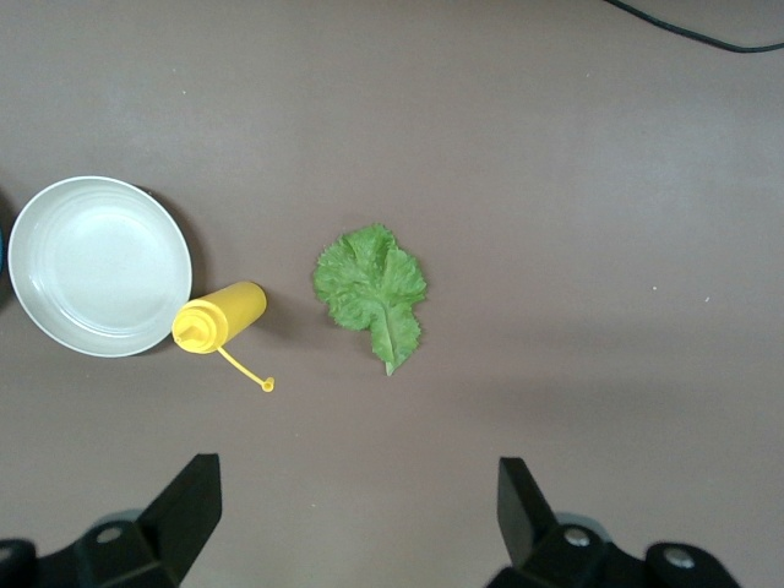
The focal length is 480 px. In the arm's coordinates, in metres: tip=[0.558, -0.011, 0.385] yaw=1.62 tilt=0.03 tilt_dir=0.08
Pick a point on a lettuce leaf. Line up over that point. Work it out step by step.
Lettuce leaf: pixel (371, 284)
Spot straight below the gripper: (381, 302)
Error right in the image ≈ -0.011 m
Error up in the image ≈ 0.020 m
Image right, in the arm's axes = (cos(yaw), sin(yaw)) = (cos(1.62), sin(1.62)) = (-0.049, 0.999)
Image up, in the arm's axes = (-sin(yaw), cos(yaw)) = (-0.999, -0.049)
Move = error right * image right + error up * image up = -0.011 * (-0.049, 0.999) + 0.020 * (-0.999, -0.049) = (-0.019, -0.012) m
Goal = tip + move = (0.558, -0.011) + (-0.019, -0.012) = (0.539, -0.023) m
Distance to move = sqrt((-0.019)^2 + (-0.012)^2) = 0.022 m
Lined up to begin with (within 0.02 m)? 0.022 >= 0.02, so no
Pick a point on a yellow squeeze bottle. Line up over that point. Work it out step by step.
Yellow squeeze bottle: pixel (211, 319)
Spot straight below the gripper: (381, 302)
Error right in the image ≈ -0.141 m
Error up in the image ≈ 0.008 m, after correcting for the viewing angle (in raw pixels, the point is below the landing spot)
Image right, in the arm's axes = (cos(yaw), sin(yaw)) = (cos(1.62), sin(1.62)) = (-0.049, 0.999)
Image up, in the arm's axes = (-sin(yaw), cos(yaw)) = (-0.999, -0.049)
Move = error right * image right + error up * image up = -0.141 * (-0.049, 0.999) + 0.008 * (-0.999, -0.049) = (-0.001, -0.141) m
Goal = tip + move = (0.558, -0.011) + (-0.001, -0.141) = (0.557, -0.152) m
Distance to move = sqrt((-0.001)^2 + (-0.141)^2) = 0.141 m
Lined up to begin with (within 0.02 m)? 0.141 >= 0.02, so no
